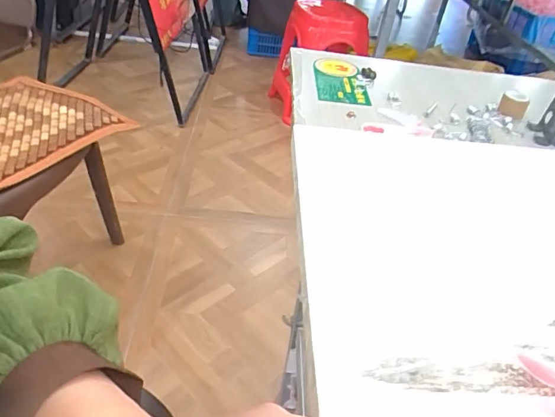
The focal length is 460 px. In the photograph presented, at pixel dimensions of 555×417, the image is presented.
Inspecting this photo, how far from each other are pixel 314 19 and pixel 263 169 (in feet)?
2.08

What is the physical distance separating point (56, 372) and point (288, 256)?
1163mm

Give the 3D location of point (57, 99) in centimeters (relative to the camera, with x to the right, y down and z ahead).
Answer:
(-53.2, -26.2, 111.4)

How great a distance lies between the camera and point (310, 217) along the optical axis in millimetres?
571

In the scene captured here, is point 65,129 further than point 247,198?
No

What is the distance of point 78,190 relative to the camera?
4.891 feet

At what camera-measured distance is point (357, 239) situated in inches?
22.98

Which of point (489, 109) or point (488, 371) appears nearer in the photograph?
point (488, 371)

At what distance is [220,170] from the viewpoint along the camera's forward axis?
1.70m

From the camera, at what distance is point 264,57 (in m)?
2.46

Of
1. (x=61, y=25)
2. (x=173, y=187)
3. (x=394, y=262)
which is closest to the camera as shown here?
(x=394, y=262)

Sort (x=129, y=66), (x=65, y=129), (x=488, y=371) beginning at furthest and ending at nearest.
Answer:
(x=129, y=66)
(x=65, y=129)
(x=488, y=371)

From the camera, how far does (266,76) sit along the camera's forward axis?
2325 mm

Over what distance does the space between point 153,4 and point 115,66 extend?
650mm

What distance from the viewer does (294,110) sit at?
543 millimetres

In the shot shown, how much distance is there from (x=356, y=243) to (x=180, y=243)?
0.89m

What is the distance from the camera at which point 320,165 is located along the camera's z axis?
1.706 ft

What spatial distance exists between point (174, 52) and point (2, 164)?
171.1cm

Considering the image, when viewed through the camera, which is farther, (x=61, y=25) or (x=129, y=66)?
(x=61, y=25)

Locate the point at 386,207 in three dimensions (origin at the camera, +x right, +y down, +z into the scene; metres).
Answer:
(0.132, -0.002, 0.560)

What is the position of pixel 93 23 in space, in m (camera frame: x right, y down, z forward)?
(-0.973, -0.979, 2.444)

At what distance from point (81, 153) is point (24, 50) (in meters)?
1.64

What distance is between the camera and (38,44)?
2.29 meters
